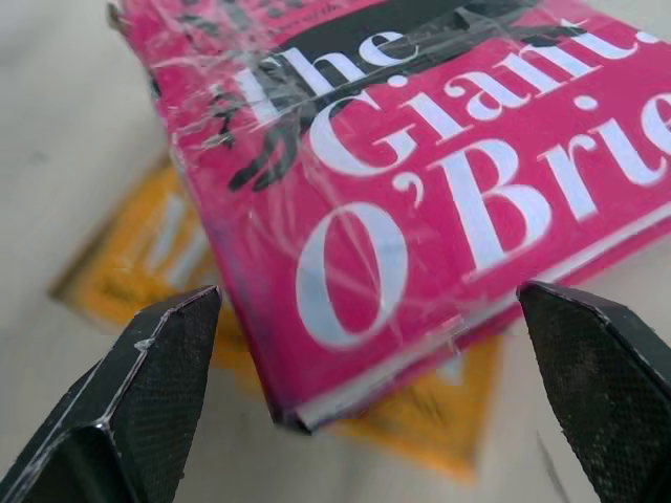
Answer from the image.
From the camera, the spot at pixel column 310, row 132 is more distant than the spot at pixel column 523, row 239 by 2.3 centimetres.
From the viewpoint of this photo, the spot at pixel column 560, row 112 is 12.4 centimetres away.
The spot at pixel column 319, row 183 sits 11.9 centimetres from the camera.
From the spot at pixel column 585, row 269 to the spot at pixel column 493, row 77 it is 6.9 centimetres.
